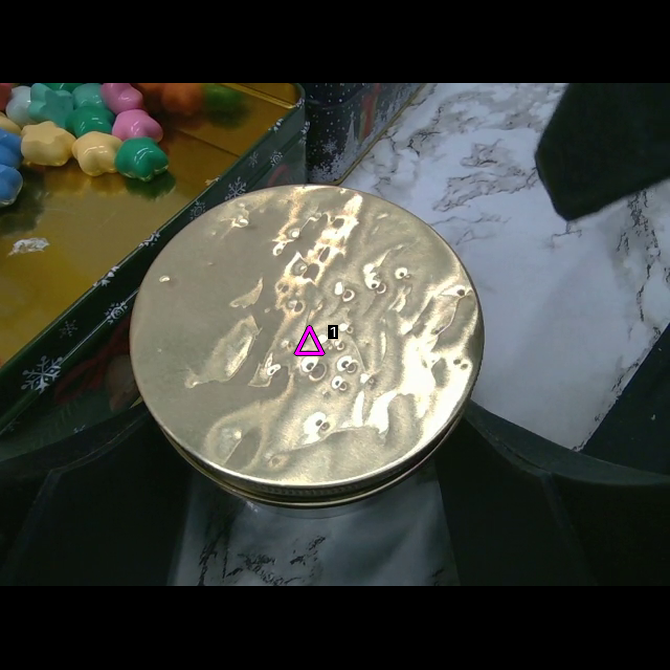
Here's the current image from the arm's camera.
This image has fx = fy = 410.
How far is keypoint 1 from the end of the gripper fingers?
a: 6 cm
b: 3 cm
a
